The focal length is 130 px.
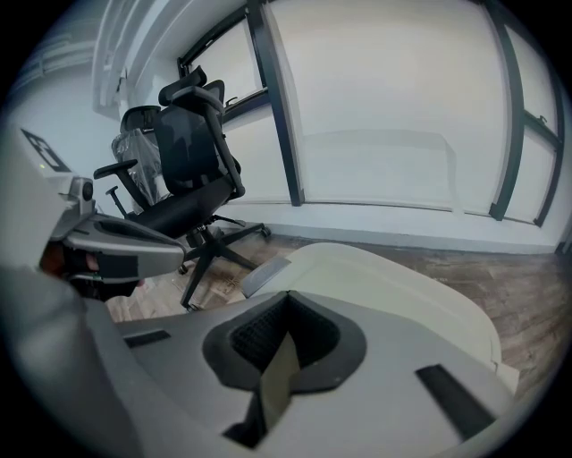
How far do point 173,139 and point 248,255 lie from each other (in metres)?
0.833

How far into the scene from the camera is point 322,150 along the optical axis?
81.2 cm

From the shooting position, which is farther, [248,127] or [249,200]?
[249,200]

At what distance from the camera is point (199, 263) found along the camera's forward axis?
1.944ft

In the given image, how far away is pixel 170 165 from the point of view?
1.983ft

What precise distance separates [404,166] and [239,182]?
0.948m

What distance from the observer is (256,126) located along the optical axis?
2.816ft

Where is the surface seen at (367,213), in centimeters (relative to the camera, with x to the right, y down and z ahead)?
(50.3, -7.7, 76.4)

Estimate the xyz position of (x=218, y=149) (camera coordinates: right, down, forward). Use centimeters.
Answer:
(-23.8, -26.4, 40.5)

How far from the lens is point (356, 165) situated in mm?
772

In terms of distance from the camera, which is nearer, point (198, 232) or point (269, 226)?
point (198, 232)

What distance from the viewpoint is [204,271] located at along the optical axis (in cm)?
59.7

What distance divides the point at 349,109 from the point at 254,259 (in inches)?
41.37

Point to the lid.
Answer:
(402, 281)

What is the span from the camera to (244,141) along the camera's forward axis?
96.5 cm

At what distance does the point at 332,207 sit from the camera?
2.949 feet

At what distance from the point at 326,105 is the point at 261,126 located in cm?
47.4

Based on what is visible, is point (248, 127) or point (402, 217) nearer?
point (402, 217)
